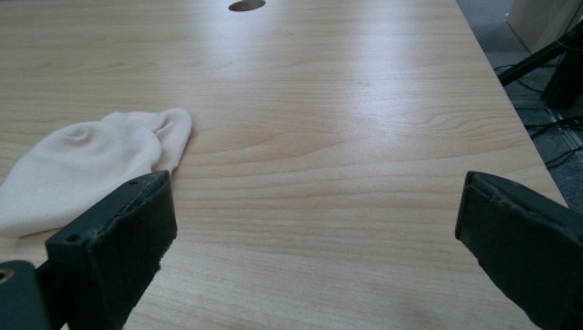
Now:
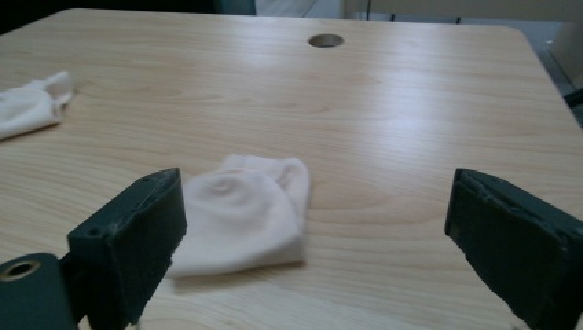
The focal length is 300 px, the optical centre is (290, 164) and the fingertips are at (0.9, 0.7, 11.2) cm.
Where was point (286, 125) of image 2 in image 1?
[183, 81]
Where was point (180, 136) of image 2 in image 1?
[68, 103]
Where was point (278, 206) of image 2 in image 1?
[144, 153]
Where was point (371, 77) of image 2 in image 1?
[285, 31]
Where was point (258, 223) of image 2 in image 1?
[116, 170]
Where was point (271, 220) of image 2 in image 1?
[132, 166]
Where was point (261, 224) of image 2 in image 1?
[120, 171]
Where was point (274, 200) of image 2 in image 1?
[141, 146]
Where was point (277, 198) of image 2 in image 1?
[145, 145]
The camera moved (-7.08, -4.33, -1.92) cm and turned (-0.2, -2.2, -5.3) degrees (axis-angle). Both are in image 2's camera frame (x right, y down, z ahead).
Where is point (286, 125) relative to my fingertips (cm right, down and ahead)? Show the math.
In image 1: (183, 81)
Lens distortion: small
Corrected for the turn = (183, 81) rotated by (0.2, 2.2, 5.3) degrees = (204, 72)
Disparity in x = 204 - 286 = -82 px
Pixels from centre = 204 - 290 = -86 px
Depth = (focal length × move right - pixels from centre × move ahead) / disparity = (300 × (-7.08) - (-86) × (-1.92)) / (-82) = (-2124 - 165.12) / (-82) = -2289.12 / (-82) = 27.9 cm
Right of the camera = (x - centre x) × depth / focal length = (286 - 290) × 27.9 / 300 = -0.4 cm
Down from the camera = (y - centre y) × depth / focal length = (125 - 164) × 27.9 / 300 = -3.6 cm
Offset = (right, down, depth) - fingertips = (-0.4, -3.6, 27.9) - (0.9, 0.7, 11.2) = (-1.3, -4.3, 16.7) cm
Is that point where the fingertips would close? no
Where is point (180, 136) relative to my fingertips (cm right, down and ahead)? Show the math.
In image 1: (68, 103)
Lens distortion: small
Corrected for the turn = (68, 103) rotated by (0.2, 2.2, 5.3) degrees = (92, 84)
Disparity in x = 92 - 180 = -88 px
Pixels from centre = 92 - 290 = -198 px
Depth = (focal length × move right - pixels from centre × move ahead) / disparity = (300 × (-7.08) - (-198) × (-1.92)) / (-88) = (-2124 - 380.16) / (-88) = -2504.16 / (-88) = 28.5 cm
Right of the camera = (x - centre x) × depth / focal length = (180 - 290) × 28.5 / 300 = -10.4 cm
Down from the camera = (y - centre y) × depth / focal length = (136 - 164) × 28.5 / 300 = -2.7 cm
Offset = (right, down, depth) - fingertips = (-10.4, -2.7, 28.5) - (0.9, 0.7, 11.2) = (-11.3, -3.4, 17.3) cm
Is that point where the fingertips would close? no
